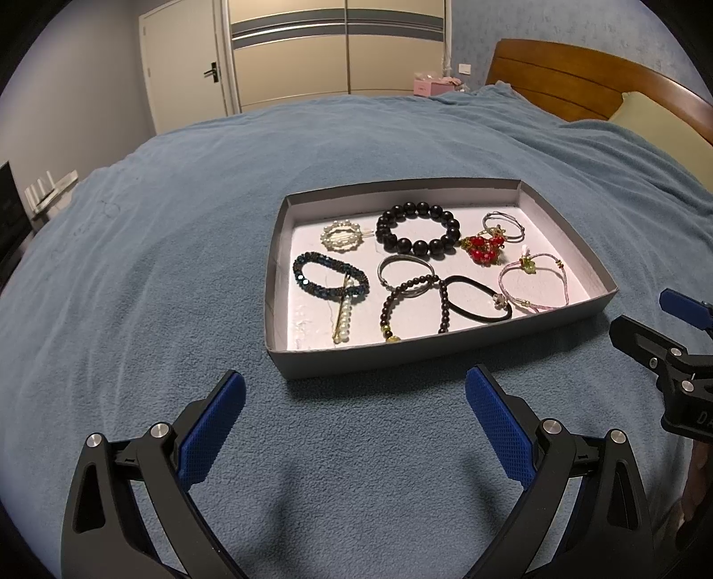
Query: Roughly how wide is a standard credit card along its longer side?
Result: About 8.6 centimetres.
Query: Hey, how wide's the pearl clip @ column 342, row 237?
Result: approx. 0.041 m
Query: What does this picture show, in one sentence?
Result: It shows a shallow box of bracelets and other small accessories lying on a bed with a blue cover, with gripper jaws in the foreground.
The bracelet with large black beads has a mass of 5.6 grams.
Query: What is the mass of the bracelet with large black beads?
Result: Its mass is 5.6 grams.
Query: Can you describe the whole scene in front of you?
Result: You are looking across a bed with a blue cover and a wooden headboard, where an open grey box holds beaded bracelets, bands and other small accessories. Black gripper fingers with blue pads reach in from the bottom, and part of another similar gripper is visible on the right. A white door and a pale wardrobe stand at the back of the room.
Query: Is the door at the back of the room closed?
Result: Yes, it looks closed.
